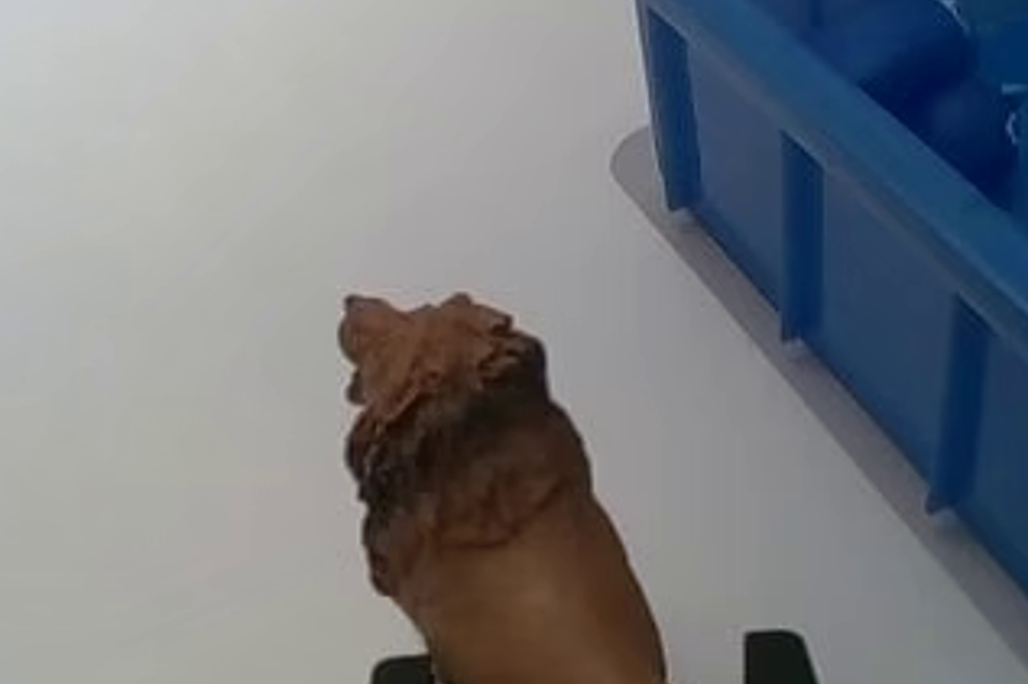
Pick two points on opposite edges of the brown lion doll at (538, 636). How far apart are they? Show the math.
Real span: about 2.7 cm
Endpoints: (440, 680), (639, 593)
Apparent span = sqrt((639 - 440)^2 + (680 - 593)^2) = 217 px
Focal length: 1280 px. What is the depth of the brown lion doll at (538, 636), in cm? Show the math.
Depth = focal length * real span / apparent span = 1280 * 2.7 / 217 = 15.9 cm
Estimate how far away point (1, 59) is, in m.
0.360
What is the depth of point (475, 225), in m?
0.285
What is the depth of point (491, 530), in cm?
16.1
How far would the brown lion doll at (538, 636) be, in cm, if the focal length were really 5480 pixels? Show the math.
Depth = focal length * real span / apparent span = 5480 * 2.7 / 217 = 68.2 cm
